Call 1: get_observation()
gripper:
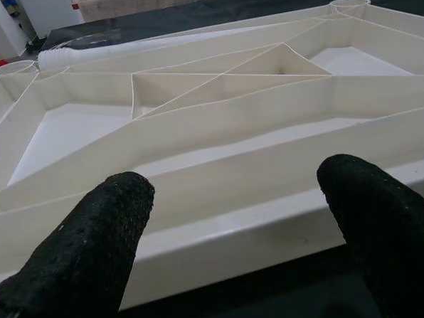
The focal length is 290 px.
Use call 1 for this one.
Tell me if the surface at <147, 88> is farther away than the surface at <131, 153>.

yes

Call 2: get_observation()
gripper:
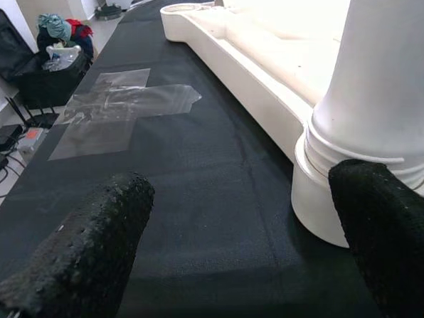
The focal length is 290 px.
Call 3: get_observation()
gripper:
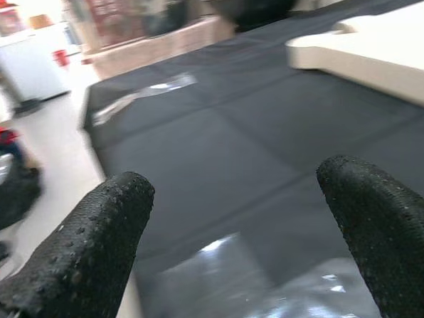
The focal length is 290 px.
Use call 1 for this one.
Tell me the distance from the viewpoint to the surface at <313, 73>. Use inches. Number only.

9

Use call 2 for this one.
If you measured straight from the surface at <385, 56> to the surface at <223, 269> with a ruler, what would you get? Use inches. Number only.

6

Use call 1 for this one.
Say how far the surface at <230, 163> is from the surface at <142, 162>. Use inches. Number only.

3

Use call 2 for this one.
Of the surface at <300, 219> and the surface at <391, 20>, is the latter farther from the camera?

no

